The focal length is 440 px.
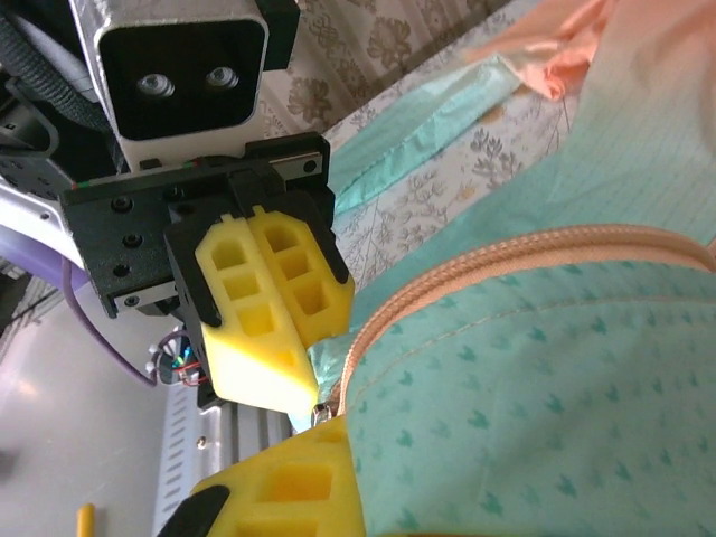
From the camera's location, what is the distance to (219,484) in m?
0.06

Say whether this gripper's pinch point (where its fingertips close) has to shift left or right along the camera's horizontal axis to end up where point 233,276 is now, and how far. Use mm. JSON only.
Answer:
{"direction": "left", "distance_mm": 40}

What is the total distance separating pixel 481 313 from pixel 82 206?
12.9 centimetres

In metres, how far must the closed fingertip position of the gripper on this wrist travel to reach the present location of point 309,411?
0.04

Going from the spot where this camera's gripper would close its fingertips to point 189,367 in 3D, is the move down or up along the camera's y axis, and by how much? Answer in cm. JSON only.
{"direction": "down", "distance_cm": 5.9}

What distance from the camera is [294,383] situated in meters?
0.12

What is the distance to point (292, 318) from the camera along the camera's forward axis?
0.435 feet

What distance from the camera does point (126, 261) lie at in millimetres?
156

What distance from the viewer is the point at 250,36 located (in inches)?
4.49

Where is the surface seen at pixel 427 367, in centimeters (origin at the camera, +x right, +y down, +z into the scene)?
(0.9, 1.4, 6.0)

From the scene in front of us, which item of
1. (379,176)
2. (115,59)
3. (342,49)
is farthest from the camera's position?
(342,49)

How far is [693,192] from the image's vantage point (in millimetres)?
254

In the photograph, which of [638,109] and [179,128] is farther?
[638,109]

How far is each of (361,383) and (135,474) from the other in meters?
0.42

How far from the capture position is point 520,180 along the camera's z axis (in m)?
0.34

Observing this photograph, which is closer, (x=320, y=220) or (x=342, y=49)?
(x=320, y=220)

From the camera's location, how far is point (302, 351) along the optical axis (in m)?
0.13

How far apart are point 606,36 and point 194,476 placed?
47.4 centimetres

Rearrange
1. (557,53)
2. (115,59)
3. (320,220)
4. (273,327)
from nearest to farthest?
(115,59) → (273,327) → (320,220) → (557,53)

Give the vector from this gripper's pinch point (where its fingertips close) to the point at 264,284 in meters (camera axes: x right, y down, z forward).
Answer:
(-0.031, -0.031, 0.041)

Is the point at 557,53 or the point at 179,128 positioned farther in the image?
the point at 557,53

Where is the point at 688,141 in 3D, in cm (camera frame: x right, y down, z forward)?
(20.6, -8.0, 27.2)

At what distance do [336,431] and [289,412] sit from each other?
0.188 feet

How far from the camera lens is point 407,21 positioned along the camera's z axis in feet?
1.99

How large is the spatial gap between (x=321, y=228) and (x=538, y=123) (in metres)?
0.31

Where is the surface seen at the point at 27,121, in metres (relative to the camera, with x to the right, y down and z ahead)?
(-0.171, -0.075, 0.222)

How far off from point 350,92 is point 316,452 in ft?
2.13
